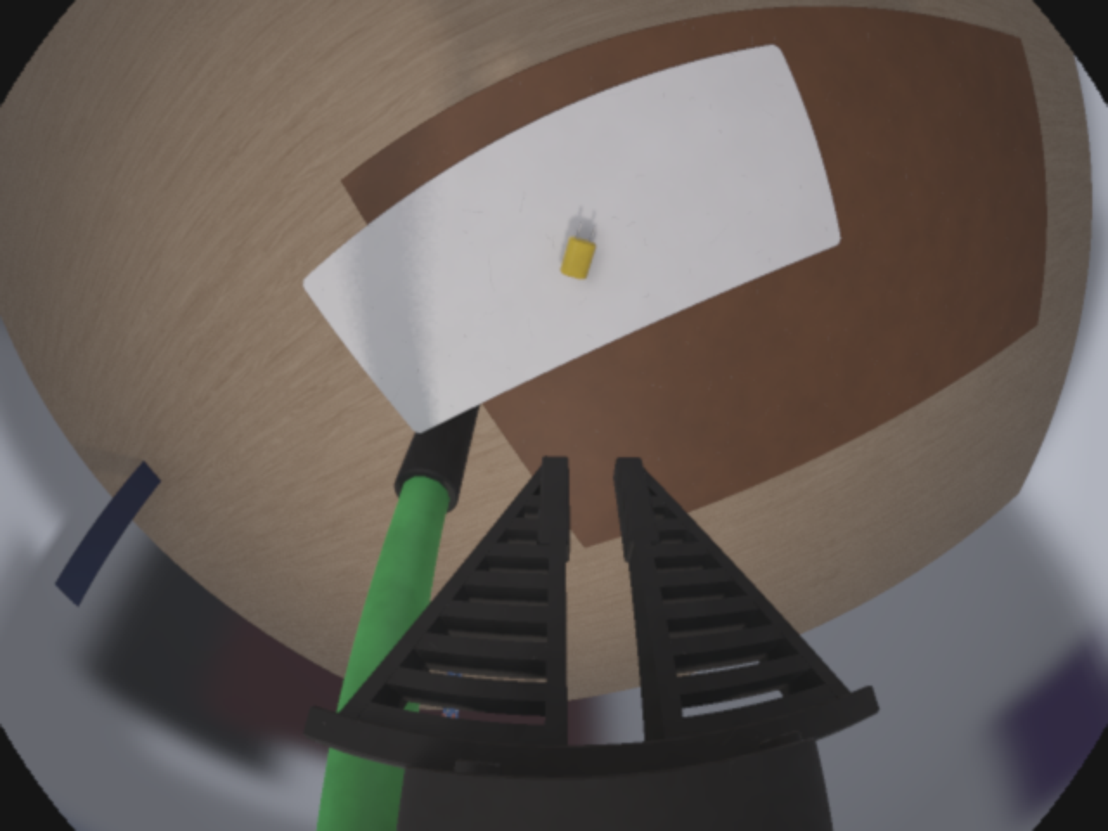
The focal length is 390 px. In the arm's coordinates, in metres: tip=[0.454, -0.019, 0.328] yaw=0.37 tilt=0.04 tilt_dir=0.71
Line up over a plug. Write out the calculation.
Plug: at (579, 257)
Where the gripper would land: (556, 250)
Gap right in the picture ≈ 0.019 m
Gap up in the picture ≈ -0.002 m
Picture right, in the arm's axes = (cos(yaw), sin(yaw)) = (cos(0.37), sin(0.37)) = (0.932, 0.362)
Picture up, in the arm's axes = (-sin(yaw), cos(yaw)) = (-0.362, 0.932)
Move = gap right × picture right + gap up × picture up = 0.019 × (0.932, 0.362) + (-0.002) × (-0.362, 0.932) = (0.018, 0.005) m
Goal = tip + move = (0.454, -0.019) + (0.018, 0.005) = (0.472, -0.014) m
Distance to move = √(0.018² + 0.005²) = 0.019 m
Lined up before moving (within 0.02 m)? 0.019 < 0.02, so yes
